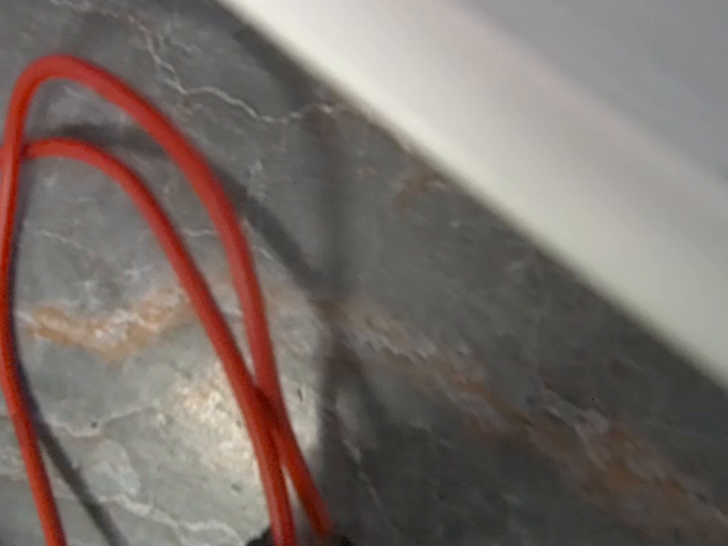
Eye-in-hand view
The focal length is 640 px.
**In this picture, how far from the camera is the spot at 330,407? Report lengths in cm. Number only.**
10.3

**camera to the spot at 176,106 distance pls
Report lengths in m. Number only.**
0.100

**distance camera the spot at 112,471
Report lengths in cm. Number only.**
11.3

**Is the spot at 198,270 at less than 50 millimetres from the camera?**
Nope.

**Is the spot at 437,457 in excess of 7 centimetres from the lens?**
Yep.

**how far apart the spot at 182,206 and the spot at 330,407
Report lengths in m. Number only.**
0.038

